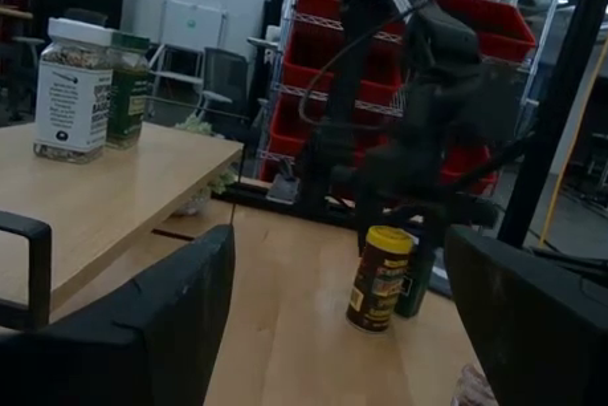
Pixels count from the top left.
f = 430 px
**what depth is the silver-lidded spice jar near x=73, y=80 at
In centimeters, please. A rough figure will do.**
Approximately 32 centimeters

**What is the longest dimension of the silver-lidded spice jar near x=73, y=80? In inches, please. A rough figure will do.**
Approximately 4 inches

